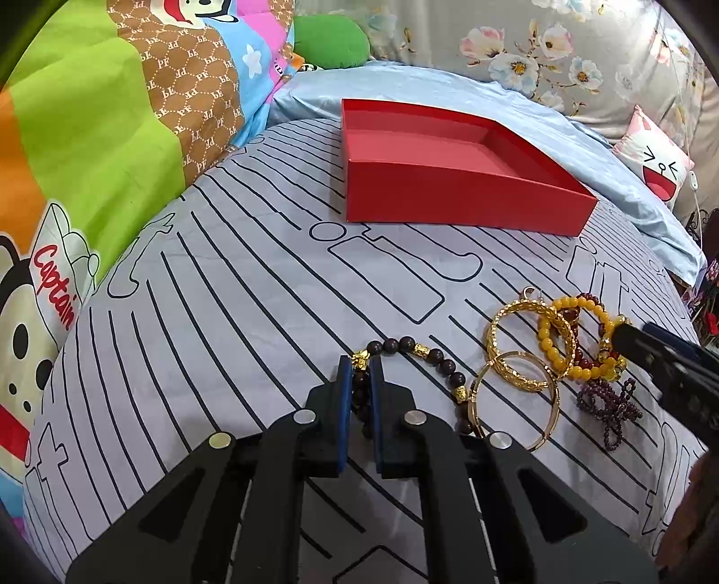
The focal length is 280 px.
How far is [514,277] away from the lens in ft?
0.57

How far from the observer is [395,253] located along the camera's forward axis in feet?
0.59

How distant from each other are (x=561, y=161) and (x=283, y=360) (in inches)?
20.55

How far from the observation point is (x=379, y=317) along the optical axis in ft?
0.48

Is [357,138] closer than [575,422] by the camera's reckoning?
No

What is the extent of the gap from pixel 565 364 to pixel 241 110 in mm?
451

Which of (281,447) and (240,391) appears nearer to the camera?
(281,447)

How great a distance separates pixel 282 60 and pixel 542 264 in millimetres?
602

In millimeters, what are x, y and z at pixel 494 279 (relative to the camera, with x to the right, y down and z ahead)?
(91, -8, 172)

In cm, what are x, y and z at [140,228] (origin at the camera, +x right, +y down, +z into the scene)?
(-19.8, -5.7, 18.7)

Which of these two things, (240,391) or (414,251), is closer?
(240,391)

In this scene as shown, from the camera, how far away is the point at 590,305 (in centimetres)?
14.5

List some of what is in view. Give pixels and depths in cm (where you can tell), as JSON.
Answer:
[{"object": "yellow bead bracelet", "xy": [546, 335]}, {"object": "thin gold bangle", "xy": [555, 404]}, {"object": "cartoon-print quilt", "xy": [90, 157]}, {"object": "dark wooden bead bracelet", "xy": [407, 344]}, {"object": "wide gold bangle", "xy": [503, 328]}, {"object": "open red box", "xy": [450, 198], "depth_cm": 18.6}]

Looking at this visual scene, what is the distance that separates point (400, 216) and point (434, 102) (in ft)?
1.24

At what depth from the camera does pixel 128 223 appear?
0.17 meters

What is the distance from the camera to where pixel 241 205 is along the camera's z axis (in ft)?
0.68

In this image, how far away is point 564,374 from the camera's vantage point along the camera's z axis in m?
0.12

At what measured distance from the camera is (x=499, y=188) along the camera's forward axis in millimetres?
177
